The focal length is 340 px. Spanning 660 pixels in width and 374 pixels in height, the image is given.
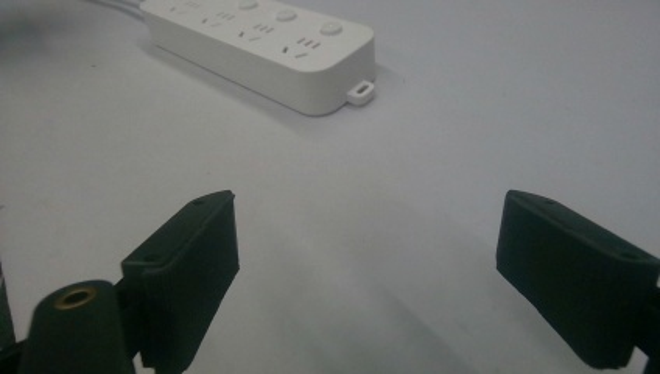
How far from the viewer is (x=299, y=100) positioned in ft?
0.68

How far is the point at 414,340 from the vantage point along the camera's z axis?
12.3 centimetres

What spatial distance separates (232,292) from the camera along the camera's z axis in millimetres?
140

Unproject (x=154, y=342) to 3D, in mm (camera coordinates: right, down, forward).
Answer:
(-33, 29, 64)

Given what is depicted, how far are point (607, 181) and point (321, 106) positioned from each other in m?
0.15

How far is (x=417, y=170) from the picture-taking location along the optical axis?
0.585 ft

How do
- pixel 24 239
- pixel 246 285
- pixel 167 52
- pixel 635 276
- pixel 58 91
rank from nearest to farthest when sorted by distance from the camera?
1. pixel 635 276
2. pixel 246 285
3. pixel 24 239
4. pixel 58 91
5. pixel 167 52

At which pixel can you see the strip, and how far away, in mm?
(260,39), 219 mm

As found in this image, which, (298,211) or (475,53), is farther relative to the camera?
(475,53)

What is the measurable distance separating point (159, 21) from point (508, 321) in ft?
0.99

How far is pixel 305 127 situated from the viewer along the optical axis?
208 millimetres

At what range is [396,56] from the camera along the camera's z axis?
0.838 ft

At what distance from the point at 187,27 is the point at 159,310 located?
0.780 ft

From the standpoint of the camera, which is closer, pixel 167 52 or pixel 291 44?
pixel 291 44

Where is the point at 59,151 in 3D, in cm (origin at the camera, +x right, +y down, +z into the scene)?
(-16.6, -2.2, 20.6)

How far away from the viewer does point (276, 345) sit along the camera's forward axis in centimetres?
12.5

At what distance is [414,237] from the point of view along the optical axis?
15.2cm

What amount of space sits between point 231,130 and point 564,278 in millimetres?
186
